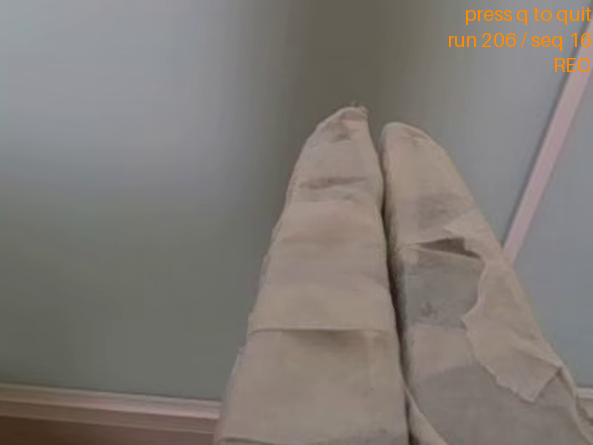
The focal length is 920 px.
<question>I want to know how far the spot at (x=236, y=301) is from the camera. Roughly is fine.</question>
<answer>Roughly 28 inches from the viewpoint.</answer>
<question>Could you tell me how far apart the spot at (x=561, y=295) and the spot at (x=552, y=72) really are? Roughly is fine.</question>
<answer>They're about 9 inches apart.</answer>
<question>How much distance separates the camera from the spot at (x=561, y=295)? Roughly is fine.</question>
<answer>Around 27 inches.</answer>
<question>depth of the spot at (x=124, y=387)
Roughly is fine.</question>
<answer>32 inches.</answer>
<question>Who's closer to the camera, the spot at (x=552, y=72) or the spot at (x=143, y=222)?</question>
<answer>That's the spot at (x=552, y=72).</answer>
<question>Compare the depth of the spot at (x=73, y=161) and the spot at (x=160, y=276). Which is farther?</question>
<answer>The spot at (x=160, y=276), by depth.</answer>
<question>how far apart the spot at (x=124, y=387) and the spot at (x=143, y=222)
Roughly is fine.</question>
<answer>My estimate is 10 inches.</answer>
